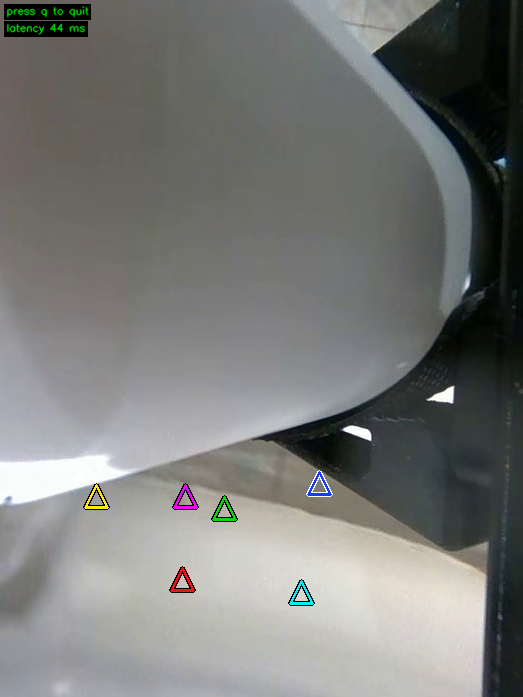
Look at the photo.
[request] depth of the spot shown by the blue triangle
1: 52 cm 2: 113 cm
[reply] 1
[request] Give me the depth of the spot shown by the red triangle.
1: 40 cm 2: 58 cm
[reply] 1
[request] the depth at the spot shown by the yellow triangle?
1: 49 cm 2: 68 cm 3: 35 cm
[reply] 1
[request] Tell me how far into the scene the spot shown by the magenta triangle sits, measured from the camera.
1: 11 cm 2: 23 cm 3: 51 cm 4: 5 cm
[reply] 3
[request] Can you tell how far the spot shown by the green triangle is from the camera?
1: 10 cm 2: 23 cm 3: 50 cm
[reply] 3
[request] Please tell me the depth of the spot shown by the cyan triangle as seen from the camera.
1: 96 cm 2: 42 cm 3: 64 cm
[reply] 2
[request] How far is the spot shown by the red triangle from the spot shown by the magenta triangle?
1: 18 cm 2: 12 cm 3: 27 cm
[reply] 2
